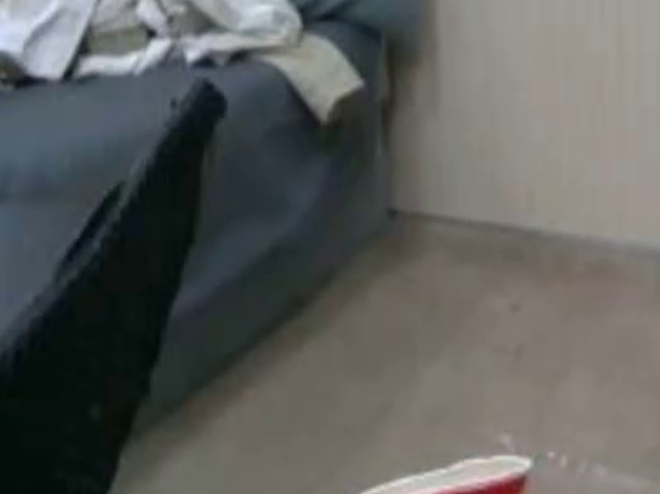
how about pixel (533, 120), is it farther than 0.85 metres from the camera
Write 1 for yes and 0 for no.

1

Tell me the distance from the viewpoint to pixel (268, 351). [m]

1.113

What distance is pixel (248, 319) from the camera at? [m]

1.096

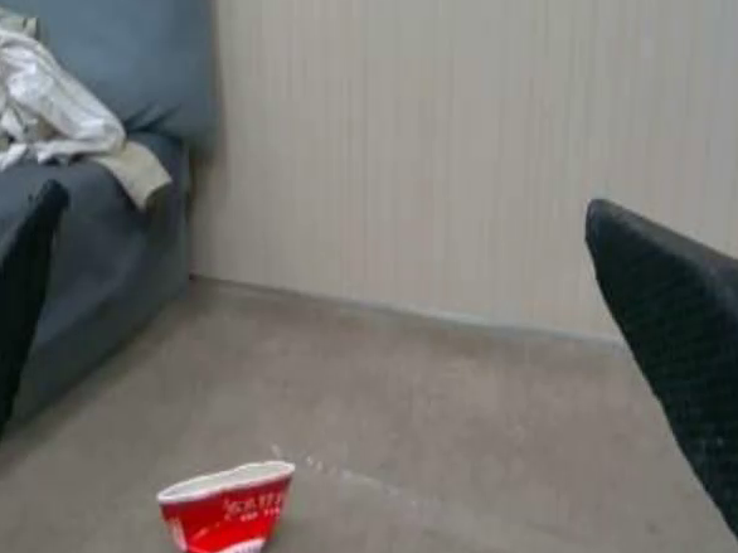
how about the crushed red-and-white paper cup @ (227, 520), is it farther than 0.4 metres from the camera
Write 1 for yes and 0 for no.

1

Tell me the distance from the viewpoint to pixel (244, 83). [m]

1.197

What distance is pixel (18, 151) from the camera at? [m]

0.956

